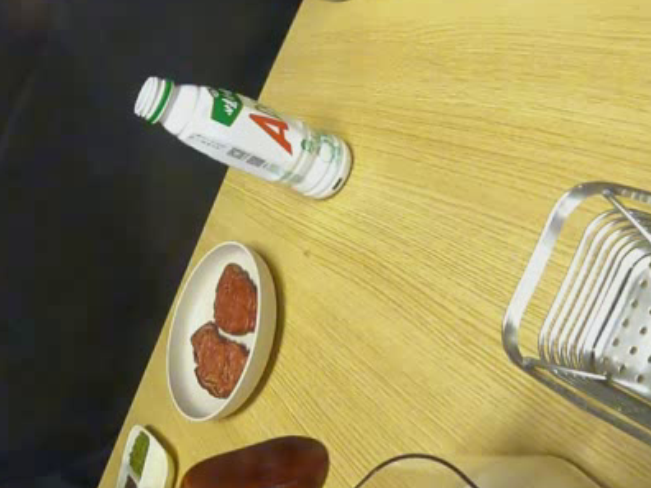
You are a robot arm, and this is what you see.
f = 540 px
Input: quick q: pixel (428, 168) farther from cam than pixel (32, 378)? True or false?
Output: False
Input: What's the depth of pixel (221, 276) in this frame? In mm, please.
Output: 571 millimeters
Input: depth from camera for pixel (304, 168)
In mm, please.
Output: 415 millimeters
